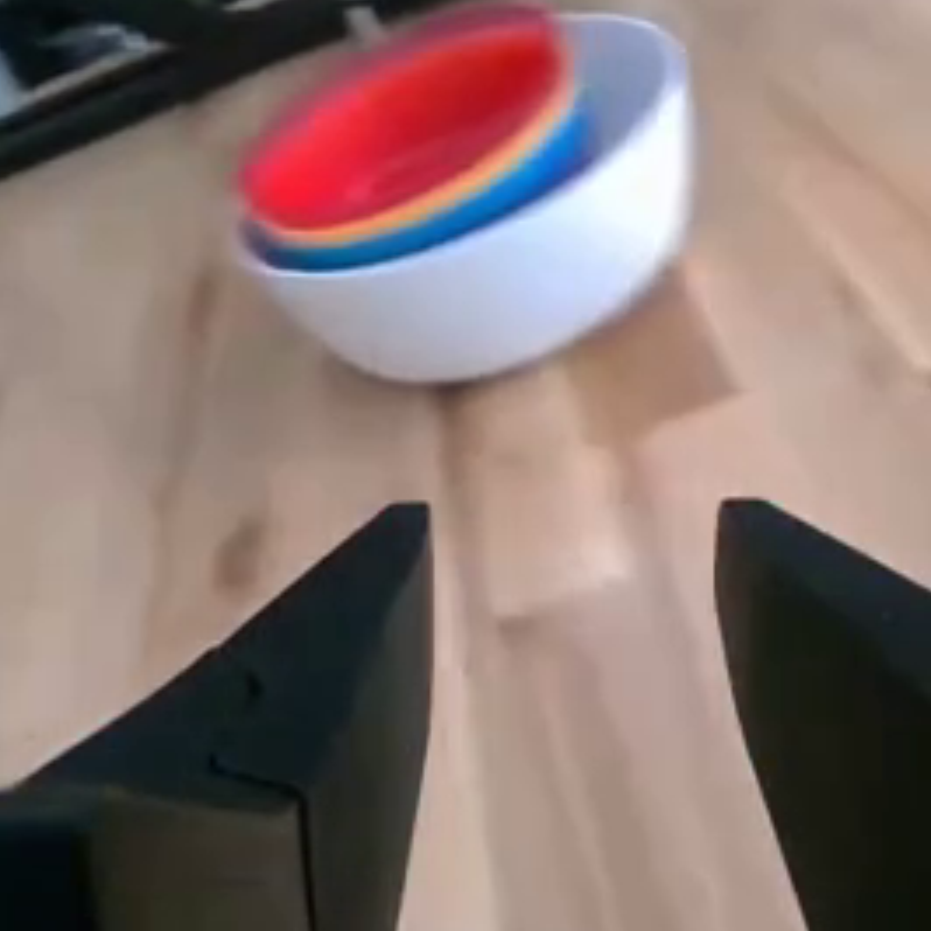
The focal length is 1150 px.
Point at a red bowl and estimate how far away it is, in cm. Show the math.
Location: (435, 99)
Edges: (251, 213), (557, 29)
Span in pixels = sqrt((557 - 251)**2 + (213 - 29)**2) = 357 px
Actual span ~ 12.0 cm
Depth = focal length * actual span / span in pixels = 1150 * 12.0 / 357 = 38.7 cm
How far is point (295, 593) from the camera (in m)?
0.084
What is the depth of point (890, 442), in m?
0.281
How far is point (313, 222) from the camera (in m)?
0.351
